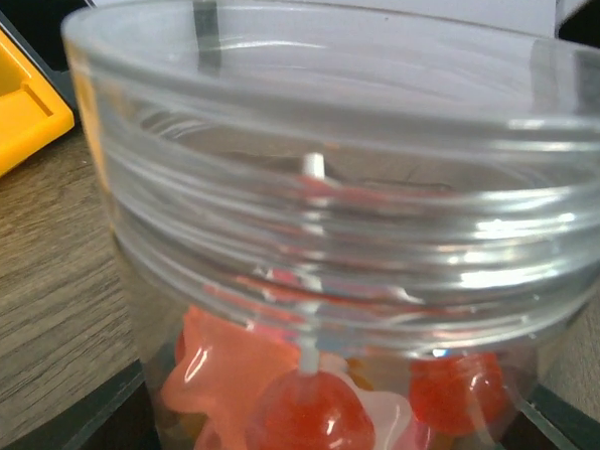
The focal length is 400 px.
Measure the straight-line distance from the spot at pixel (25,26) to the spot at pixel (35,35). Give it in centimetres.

0.8 cm

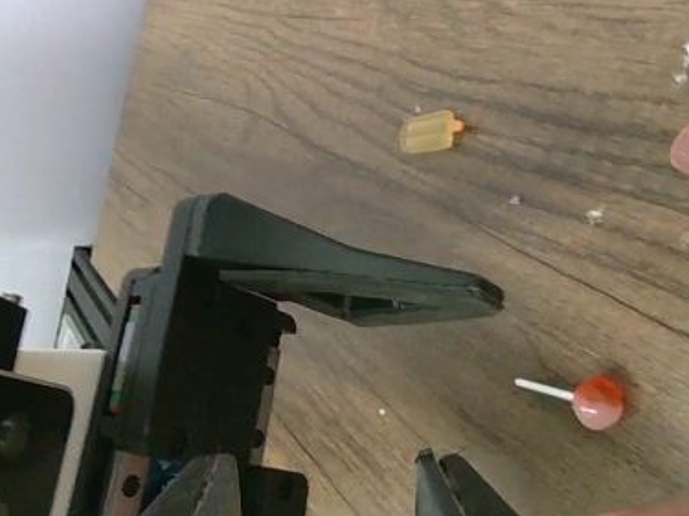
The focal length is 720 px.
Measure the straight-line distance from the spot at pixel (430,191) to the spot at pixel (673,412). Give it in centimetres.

12.6 cm

